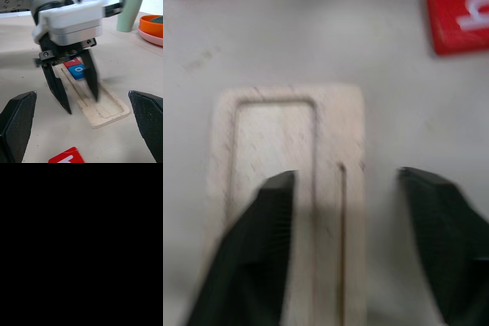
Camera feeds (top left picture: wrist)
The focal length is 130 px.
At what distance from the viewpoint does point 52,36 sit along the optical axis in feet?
0.394

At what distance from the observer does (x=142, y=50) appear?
32.4 centimetres

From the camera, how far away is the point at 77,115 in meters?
0.171

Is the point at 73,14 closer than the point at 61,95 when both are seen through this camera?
Yes

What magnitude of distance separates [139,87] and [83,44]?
114 millimetres

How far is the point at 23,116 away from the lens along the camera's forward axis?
0.072 meters

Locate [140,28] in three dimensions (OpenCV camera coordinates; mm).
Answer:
(166, -152, 393)

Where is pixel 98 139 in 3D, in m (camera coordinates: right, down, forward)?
(0.019, 0.063, 0.146)

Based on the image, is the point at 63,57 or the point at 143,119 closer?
the point at 143,119

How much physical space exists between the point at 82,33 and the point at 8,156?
0.321 feet

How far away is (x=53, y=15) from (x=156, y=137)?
105mm

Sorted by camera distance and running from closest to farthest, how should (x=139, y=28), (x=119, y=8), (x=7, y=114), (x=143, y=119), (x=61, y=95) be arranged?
(x=7, y=114) < (x=143, y=119) < (x=119, y=8) < (x=61, y=95) < (x=139, y=28)

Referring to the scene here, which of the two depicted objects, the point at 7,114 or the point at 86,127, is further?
the point at 86,127

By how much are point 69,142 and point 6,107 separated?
9.5cm

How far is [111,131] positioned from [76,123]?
0.041m

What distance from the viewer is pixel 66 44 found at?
4.43 inches

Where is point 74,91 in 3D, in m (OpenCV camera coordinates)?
(-0.010, 0.016, 0.202)

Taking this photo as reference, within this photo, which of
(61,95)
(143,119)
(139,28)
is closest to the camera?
(143,119)

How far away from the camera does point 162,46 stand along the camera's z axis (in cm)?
34.6

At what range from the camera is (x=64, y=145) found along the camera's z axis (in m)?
0.139

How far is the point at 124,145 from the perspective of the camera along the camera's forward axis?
0.459 ft

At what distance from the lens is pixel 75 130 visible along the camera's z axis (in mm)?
153

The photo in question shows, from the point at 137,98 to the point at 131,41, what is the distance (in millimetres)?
319
